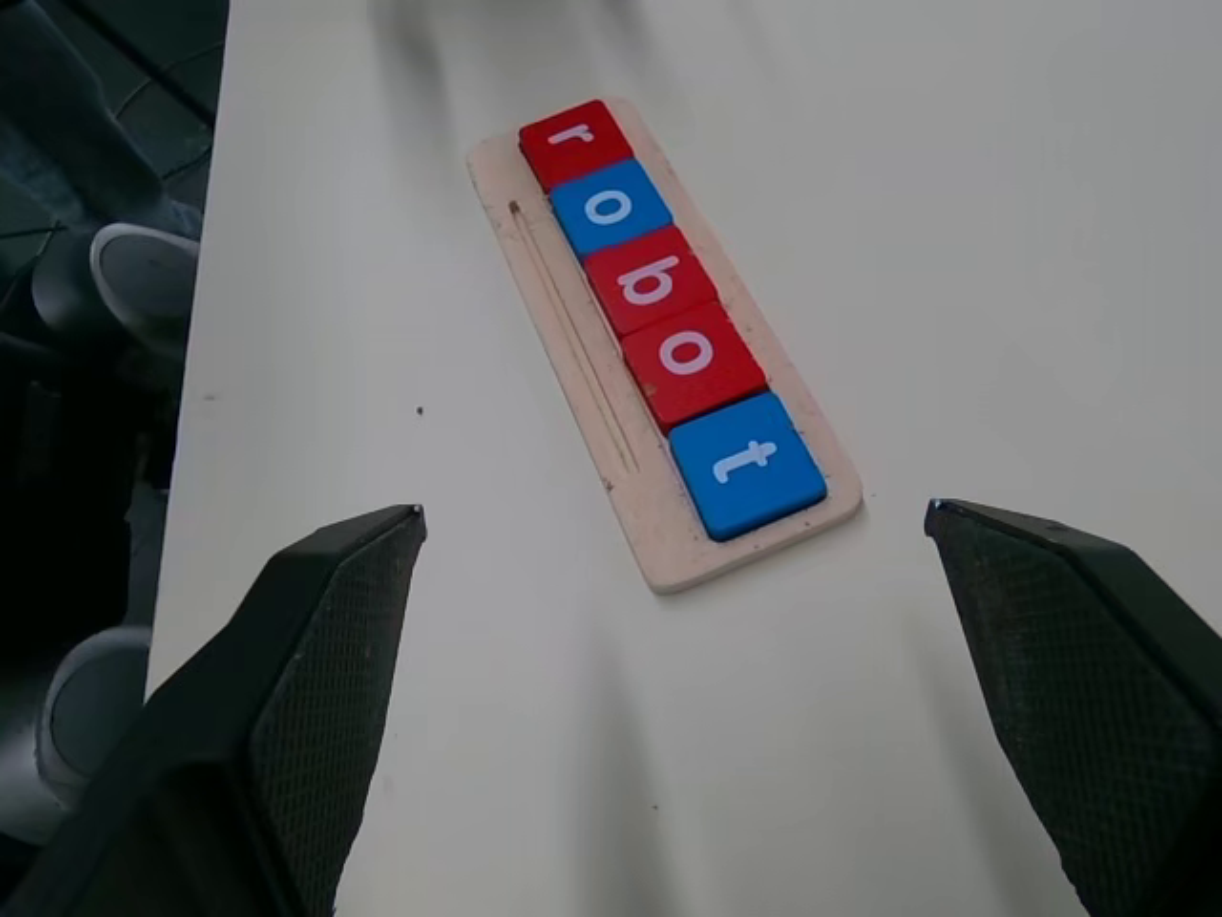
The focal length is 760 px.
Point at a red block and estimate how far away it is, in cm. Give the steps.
Pixel: (690, 362)
Edge pixels: (639, 386), (741, 342)
Size in the image = sqrt((741 - 639)^2 + (386 - 342)^2) = 111 px
Physical size ≈ 2.9 cm
Distance from the camera = focal length * physical size / size in the image = 760 * 2.9 / 111 = 19.9 cm
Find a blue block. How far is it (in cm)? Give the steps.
Pixel: (745, 463)
Edge pixels: (724, 407), (771, 520)
Size in the image = sqrt((771 - 724)^2 + (520 - 407)^2) = 122 px
Physical size ≈ 3.1 cm
Distance from the camera = focal length * physical size / size in the image = 760 * 3.1 / 122 = 19.3 cm
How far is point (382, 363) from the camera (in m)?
0.225
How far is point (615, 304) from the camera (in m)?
0.205
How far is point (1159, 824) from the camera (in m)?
0.061
